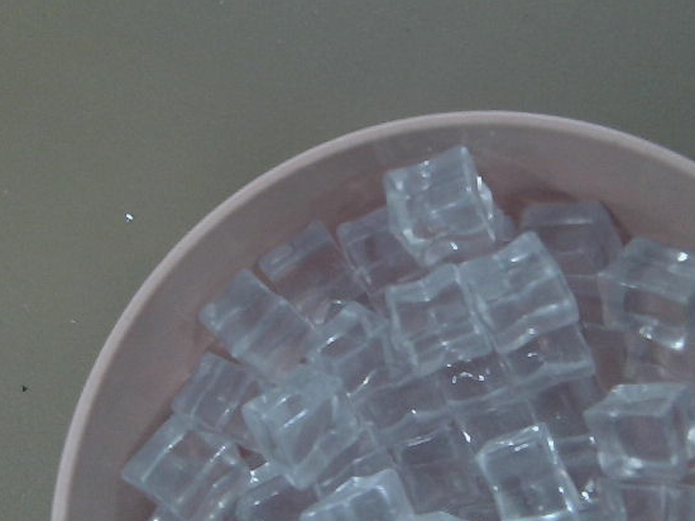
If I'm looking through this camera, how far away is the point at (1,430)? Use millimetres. 241
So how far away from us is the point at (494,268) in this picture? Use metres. 0.162
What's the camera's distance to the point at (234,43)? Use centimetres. 25.6
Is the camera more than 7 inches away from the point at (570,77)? yes
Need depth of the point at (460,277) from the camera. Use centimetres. 16.4
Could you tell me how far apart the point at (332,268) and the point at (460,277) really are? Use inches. 1.5
